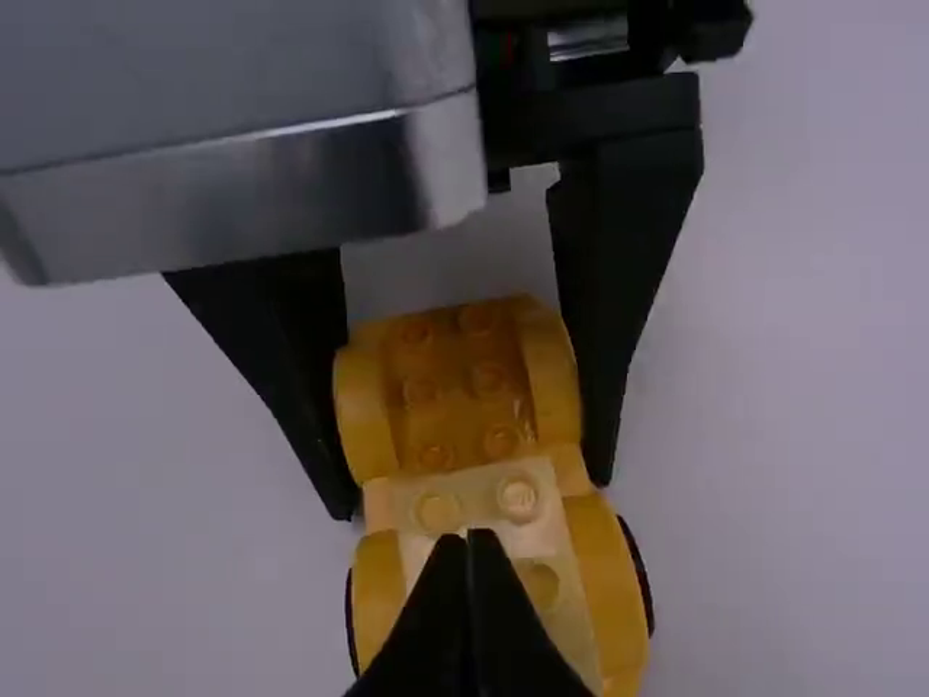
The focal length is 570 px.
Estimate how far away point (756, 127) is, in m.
0.20
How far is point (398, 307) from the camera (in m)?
0.18
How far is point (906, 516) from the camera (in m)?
0.14
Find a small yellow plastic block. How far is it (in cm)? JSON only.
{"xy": [459, 398], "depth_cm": 12.7}
